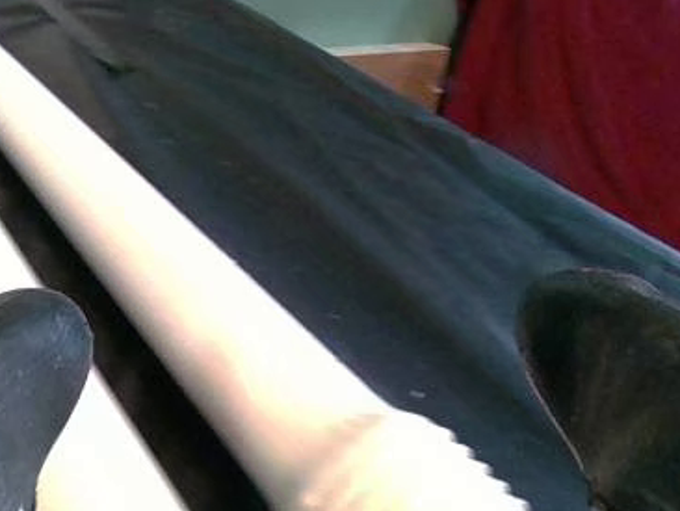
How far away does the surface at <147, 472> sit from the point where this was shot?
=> 14.8 centimeters
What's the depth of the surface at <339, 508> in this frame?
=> 14.6 centimeters
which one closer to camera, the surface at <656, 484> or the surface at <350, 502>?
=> the surface at <656, 484>
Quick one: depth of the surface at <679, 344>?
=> 7.7 centimeters
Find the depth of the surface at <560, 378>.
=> 9.5 centimeters
